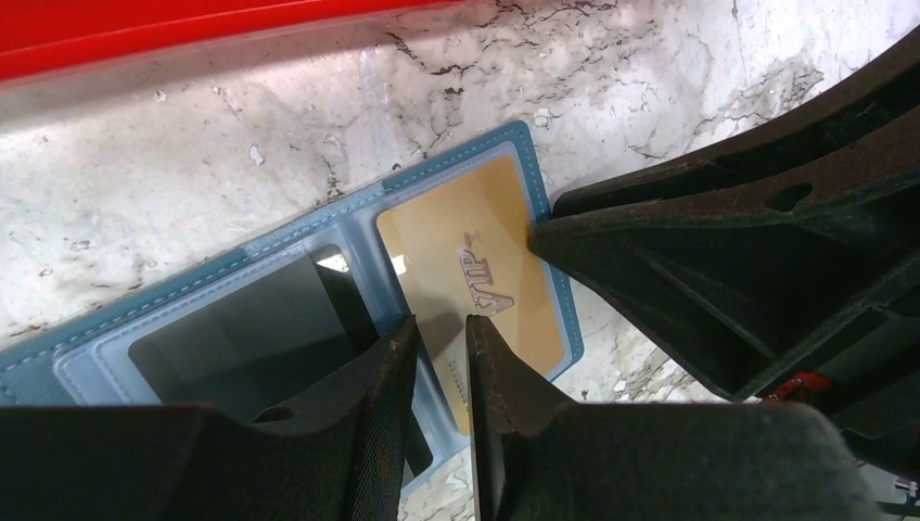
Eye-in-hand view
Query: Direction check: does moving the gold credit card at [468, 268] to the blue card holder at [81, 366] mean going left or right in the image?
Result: left
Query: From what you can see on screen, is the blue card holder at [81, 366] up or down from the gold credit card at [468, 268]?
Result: down
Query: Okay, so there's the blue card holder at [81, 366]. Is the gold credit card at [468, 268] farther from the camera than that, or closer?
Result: farther
